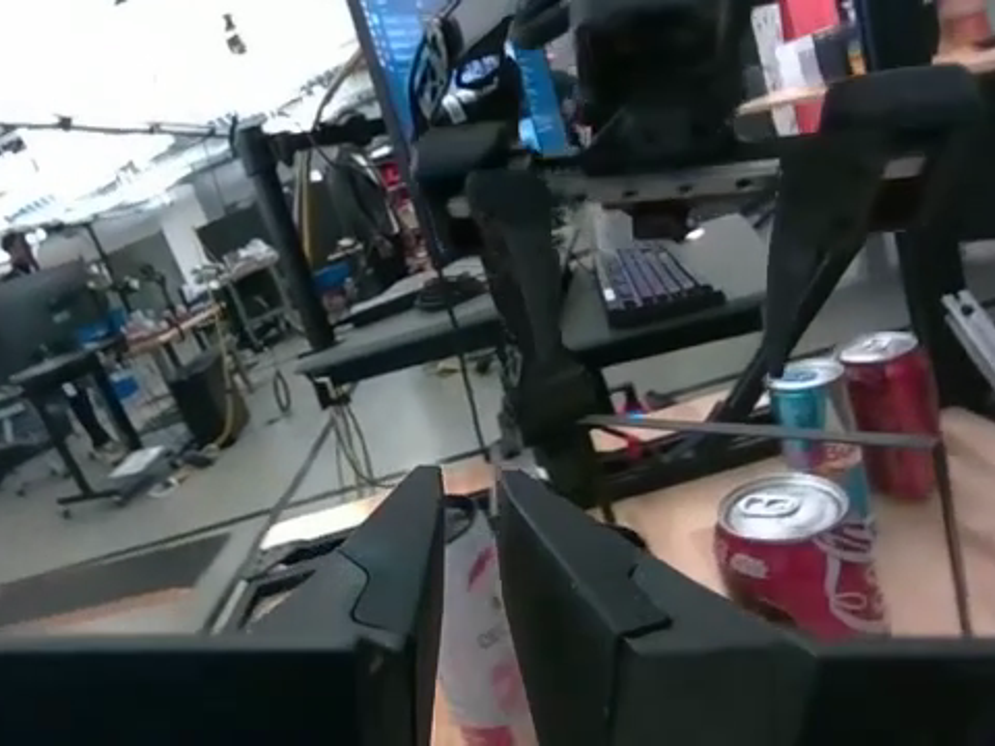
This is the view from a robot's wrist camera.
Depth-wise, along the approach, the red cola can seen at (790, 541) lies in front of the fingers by 15 centimeters.
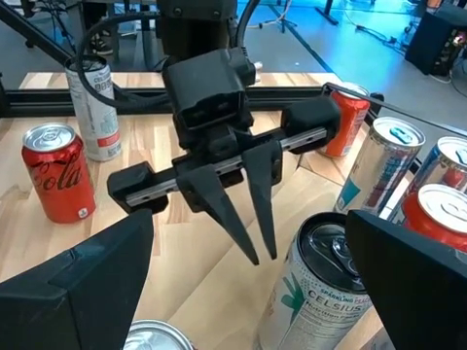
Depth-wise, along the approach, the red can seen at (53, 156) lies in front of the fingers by 23 centimeters.
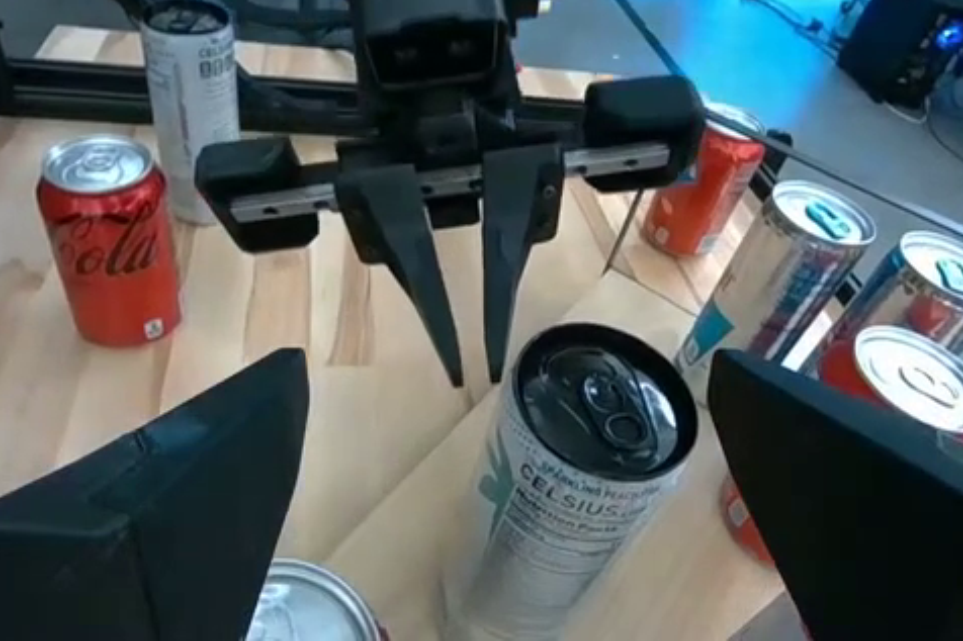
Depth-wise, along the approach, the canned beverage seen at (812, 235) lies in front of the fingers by 20 centimeters.
